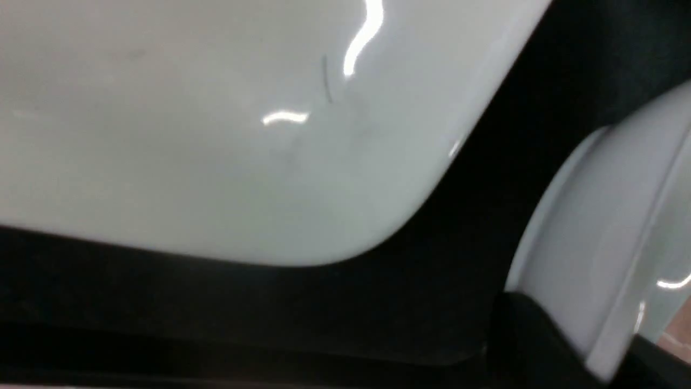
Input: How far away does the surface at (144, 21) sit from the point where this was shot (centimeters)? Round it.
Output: about 10 centimeters
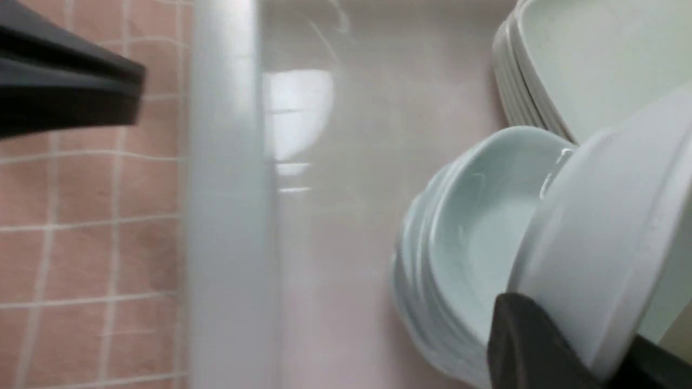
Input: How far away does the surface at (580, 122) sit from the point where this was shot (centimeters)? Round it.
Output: about 33 centimeters
